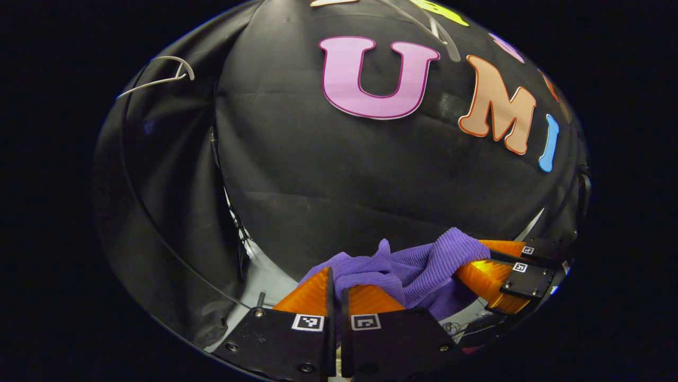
Find the real distance, not the image one, between the surface at (416, 154) and the black cloth wall near (371, 175). 13.1 centimetres.
Are the camera and the surface at (366, 144) separated by more than 86 centimetres? Yes or no? No.
what depth is the surface at (374, 221) at 47.7 centimetres.
how far apart the surface at (366, 144) and the surface at (278, 254) 58.7 centimetres.
